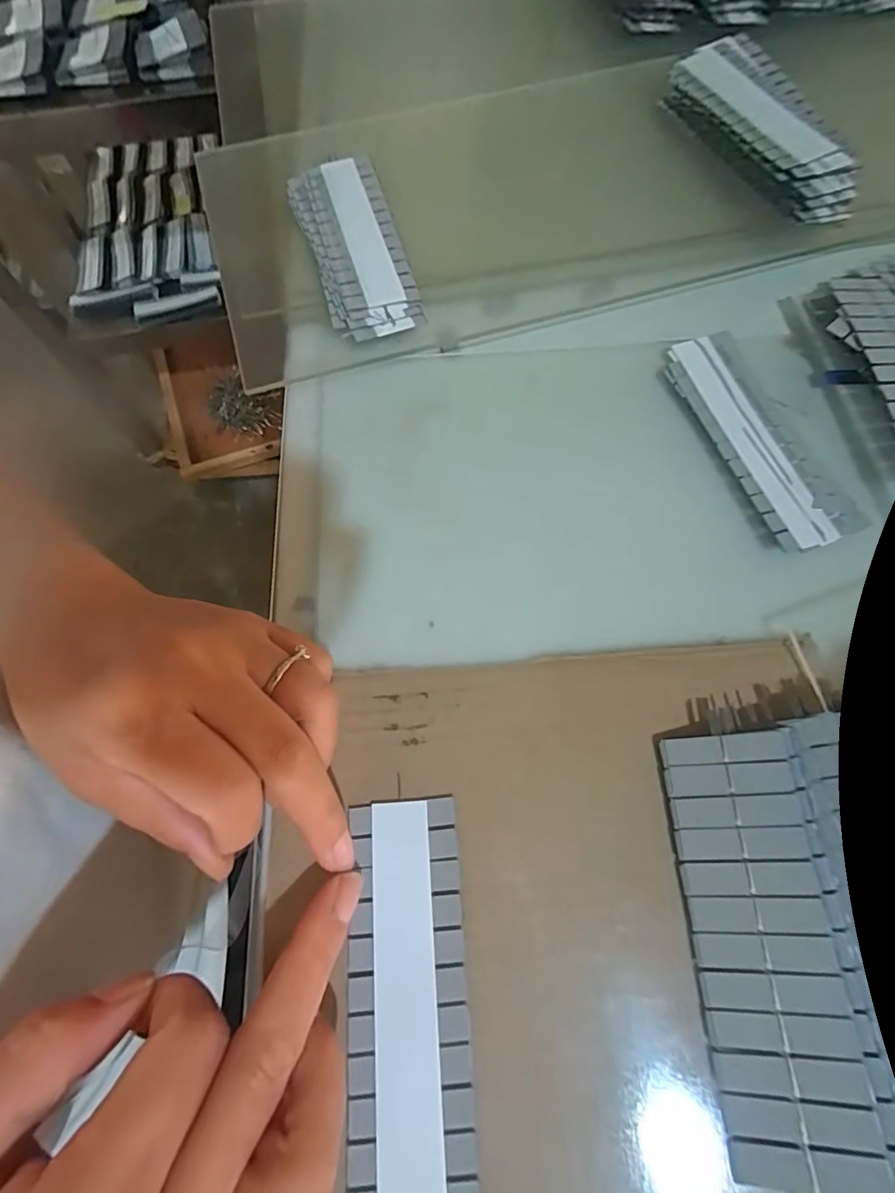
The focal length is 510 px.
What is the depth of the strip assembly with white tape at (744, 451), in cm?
25.2
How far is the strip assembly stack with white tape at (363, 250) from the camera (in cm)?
28.8
